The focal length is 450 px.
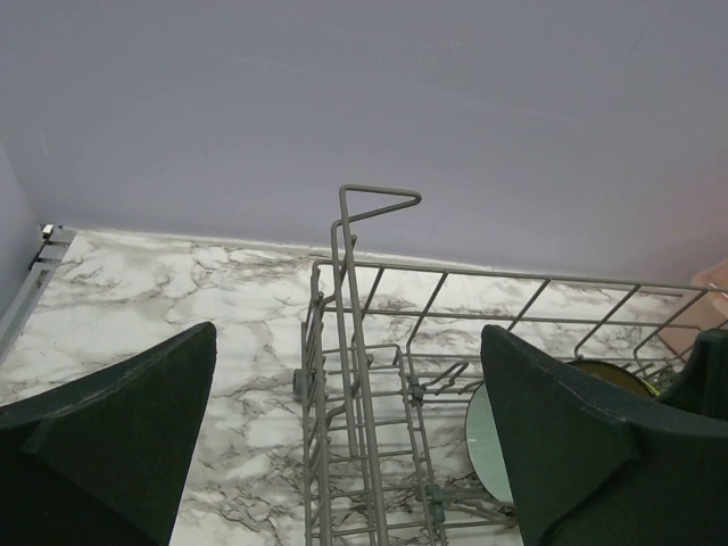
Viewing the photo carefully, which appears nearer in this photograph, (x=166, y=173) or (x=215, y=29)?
(x=215, y=29)

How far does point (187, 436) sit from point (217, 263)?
0.476 metres

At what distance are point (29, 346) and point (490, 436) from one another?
466mm

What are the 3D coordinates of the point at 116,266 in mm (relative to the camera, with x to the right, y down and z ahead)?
(-304, -14, 535)

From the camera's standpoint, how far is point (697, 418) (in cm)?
7.3

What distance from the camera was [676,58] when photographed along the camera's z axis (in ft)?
1.557

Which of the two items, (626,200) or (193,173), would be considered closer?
(193,173)

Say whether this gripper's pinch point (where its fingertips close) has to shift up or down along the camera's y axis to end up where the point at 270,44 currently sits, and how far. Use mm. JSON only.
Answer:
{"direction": "up", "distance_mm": 247}

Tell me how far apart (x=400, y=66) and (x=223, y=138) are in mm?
210

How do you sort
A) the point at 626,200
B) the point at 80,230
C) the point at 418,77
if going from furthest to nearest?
the point at 626,200
the point at 80,230
the point at 418,77

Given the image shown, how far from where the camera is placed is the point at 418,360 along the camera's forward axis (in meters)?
0.539

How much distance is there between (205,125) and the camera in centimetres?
48.8

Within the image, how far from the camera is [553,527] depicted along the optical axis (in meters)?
0.092

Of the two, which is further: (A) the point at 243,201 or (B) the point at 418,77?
(A) the point at 243,201

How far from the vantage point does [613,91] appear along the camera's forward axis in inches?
19.55

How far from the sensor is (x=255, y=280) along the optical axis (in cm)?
56.8

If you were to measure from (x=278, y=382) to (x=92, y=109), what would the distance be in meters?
0.349

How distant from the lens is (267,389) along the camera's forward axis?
1.546ft

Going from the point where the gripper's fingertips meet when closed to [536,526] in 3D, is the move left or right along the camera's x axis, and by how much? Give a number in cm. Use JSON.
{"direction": "right", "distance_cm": 4.5}

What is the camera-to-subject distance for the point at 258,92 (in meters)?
0.467

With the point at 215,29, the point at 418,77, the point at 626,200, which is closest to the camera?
the point at 215,29

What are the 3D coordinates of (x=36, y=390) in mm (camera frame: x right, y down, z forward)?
(-314, 107, 418)

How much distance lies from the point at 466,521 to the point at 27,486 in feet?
1.422

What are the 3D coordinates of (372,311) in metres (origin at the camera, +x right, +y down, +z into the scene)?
(0.006, 0.040, 0.543)

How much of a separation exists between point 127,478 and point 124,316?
0.453 metres

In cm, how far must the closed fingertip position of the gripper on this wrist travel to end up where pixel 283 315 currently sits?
40.4

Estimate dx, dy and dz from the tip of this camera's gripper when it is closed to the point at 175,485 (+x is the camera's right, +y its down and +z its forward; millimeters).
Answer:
(-44, 36, -32)
